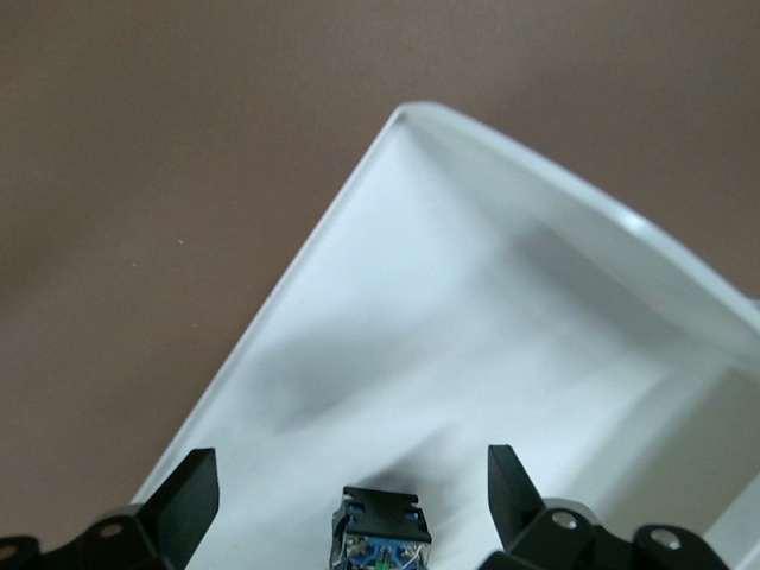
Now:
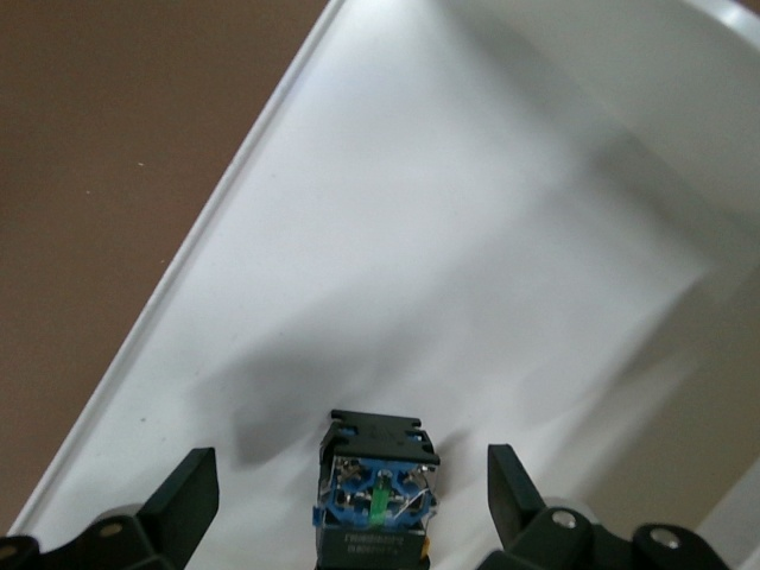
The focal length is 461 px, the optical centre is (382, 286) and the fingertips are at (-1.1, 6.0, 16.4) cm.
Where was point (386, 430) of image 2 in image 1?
[388, 509]
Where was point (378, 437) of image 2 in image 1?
[381, 516]
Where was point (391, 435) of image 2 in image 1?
[392, 514]
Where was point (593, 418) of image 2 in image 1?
[584, 480]
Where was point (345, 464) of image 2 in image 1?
[353, 540]
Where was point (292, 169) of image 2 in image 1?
[317, 294]
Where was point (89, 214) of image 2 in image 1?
[134, 284]
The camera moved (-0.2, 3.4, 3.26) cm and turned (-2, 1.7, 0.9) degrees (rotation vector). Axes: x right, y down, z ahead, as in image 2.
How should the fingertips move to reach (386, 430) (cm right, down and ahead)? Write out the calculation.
Match in image 1: (388, 509)
Lens distortion: small
Corrected for the turn = (388, 509) rotated by (2, -1.7, -0.9) degrees = (378, 489)
Shift in y = 489 − 430 = 59 px
Pixels from centre = 489 − 286 = 203 px
Depth = (focal length × move down − pixels from centre × move ahead) / shift = (461 × 3.4 − 203 × 3.26) / 59 = (1567.4 − 661.78) / 59 = 905.62 / 59 = 15.3 cm
Right of the camera = (x − centre x) × depth / focal length = (386 − 382) × 15.3 / 461 = 0.1 cm
Down from the camera = (y − centre y) × depth / focal length = (430 − 286) × 15.3 / 461 = 4.8 cm
From the fingertips = (right, down, depth) − fingertips = (0.1, 4.8, 15.3) − (-1.1, 6.0, 16.4) = (1.2, -1.2, -1.1) cm
If I closed now, would that point be between the fingertips? maybe
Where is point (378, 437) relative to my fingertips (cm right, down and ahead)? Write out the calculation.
Match in image 1: (381, 516)
Lens distortion: small
Corrected for the turn = (381, 516) rotated by (2, -1.7, -0.9) degrees = (371, 496)
Shift in y = 496 − 437 = 59 px
Pixels from centre = 496 − 286 = 210 px
Depth = (focal length × move down − pixels from centre × move ahead) / shift = (461 × 3.4 − 210 × 3.26) / 59 = (1567.4 − 684.6) / 59 = 882.8 / 59 = 15.0 cm
Right of the camera = (x − centre x) × depth / focal length = (378 − 382) × 15.0 / 461 = -0.1 cm
Down from the camera = (y − centre y) × depth / focal length = (437 − 286) × 15.0 / 461 = 4.9 cm
From the fingertips = (right, down, depth) − fingertips = (-0.1, 4.9, 15.0) − (-1.1, 6.0, 16.4) = (1.0, -1.1, -1.4) cm
If I closed now, would that point be between the fingertips? maybe
